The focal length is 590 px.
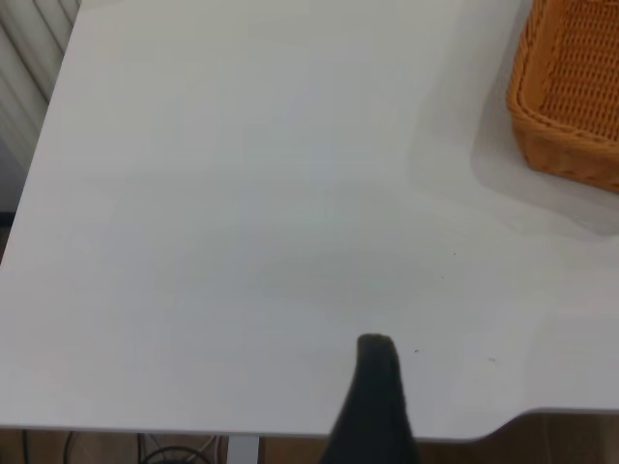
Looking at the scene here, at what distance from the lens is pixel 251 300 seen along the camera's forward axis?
51.6 cm

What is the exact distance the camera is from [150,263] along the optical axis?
537 millimetres

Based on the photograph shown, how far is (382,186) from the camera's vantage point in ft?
1.85

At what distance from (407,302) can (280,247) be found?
123 mm

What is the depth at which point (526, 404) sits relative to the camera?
467 mm

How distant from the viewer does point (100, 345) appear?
1.652ft

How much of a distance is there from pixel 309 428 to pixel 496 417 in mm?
146

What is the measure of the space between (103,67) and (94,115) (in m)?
0.07

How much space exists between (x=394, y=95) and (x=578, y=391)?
1.080 ft

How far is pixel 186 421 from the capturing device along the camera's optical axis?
472mm

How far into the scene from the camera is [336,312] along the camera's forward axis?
1.667ft

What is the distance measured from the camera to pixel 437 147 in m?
0.58

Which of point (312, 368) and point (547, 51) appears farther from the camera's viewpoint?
point (547, 51)

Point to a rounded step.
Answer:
[514, 420]

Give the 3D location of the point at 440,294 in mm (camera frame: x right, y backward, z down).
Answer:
(107, -512, 48)

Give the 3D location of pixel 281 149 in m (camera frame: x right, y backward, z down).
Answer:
(-0.034, -0.588, -0.089)
